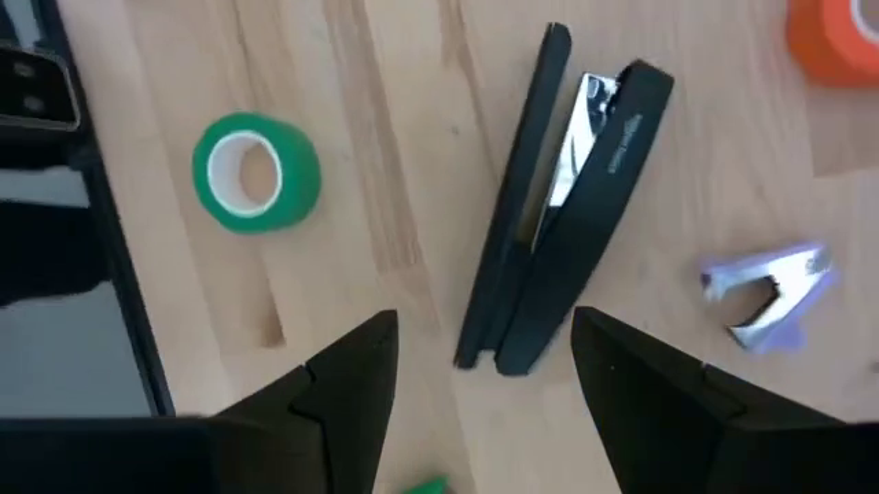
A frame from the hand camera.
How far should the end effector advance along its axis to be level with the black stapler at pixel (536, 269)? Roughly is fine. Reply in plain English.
Along where the gripper points, the separation between its tips and the black stapler at pixel (536, 269) is 8 cm.
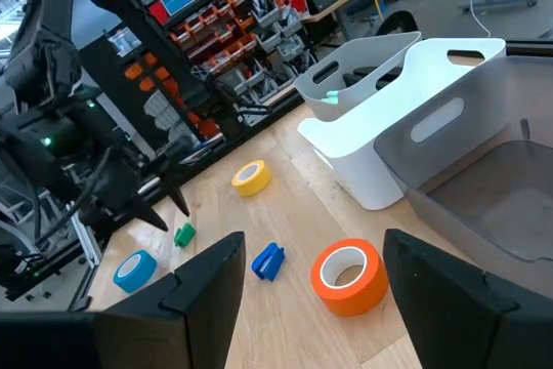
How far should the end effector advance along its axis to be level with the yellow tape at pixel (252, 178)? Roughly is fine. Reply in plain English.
Along where the gripper points, the separation between its tips and the yellow tape at pixel (252, 178) is 38 cm.
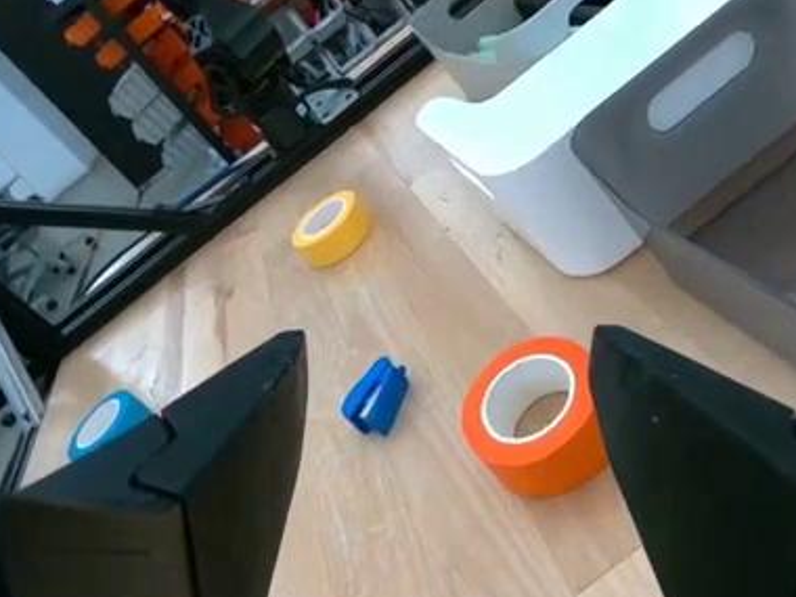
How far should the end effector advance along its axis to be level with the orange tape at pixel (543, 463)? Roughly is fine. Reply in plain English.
Along where the gripper points, the separation between its tips and the orange tape at pixel (543, 463) is 11 cm.
